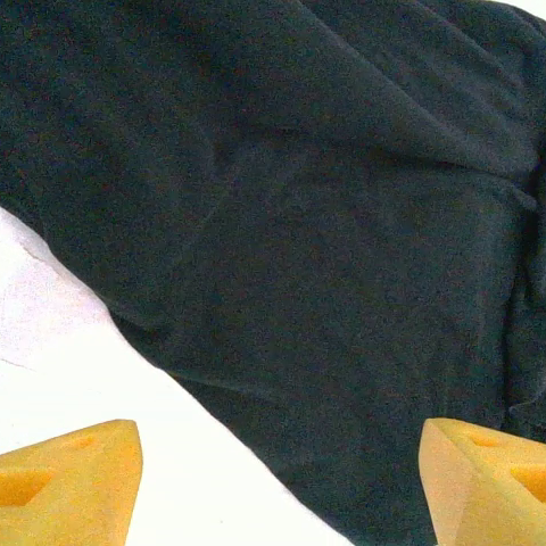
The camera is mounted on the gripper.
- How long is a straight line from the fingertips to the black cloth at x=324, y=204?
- Roughly 216 mm.
